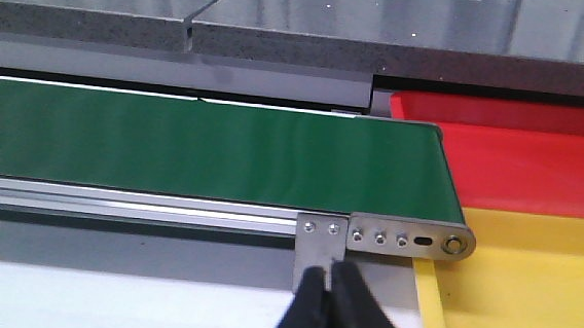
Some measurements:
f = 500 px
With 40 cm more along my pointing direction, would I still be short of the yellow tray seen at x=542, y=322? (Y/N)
N
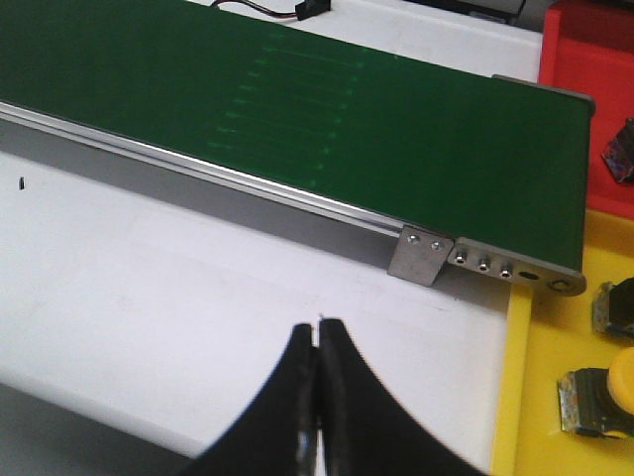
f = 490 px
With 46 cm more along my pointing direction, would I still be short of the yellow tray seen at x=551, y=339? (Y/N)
N
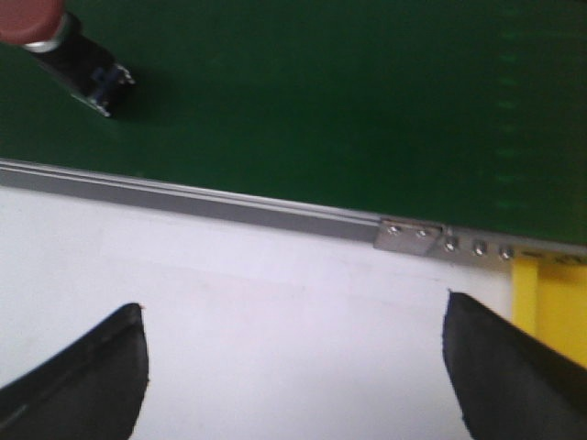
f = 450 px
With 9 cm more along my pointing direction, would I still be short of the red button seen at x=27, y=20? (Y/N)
Y
